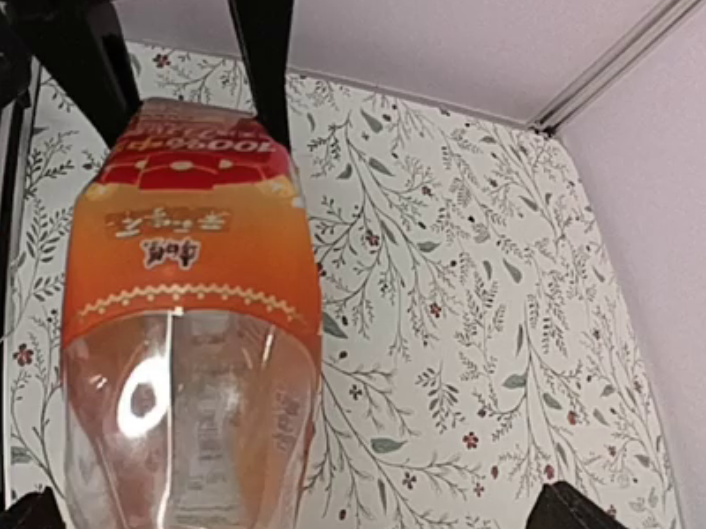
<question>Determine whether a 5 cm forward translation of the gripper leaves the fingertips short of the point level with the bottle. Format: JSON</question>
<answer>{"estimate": false}</answer>
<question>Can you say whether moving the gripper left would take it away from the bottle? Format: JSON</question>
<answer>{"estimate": false}</answer>
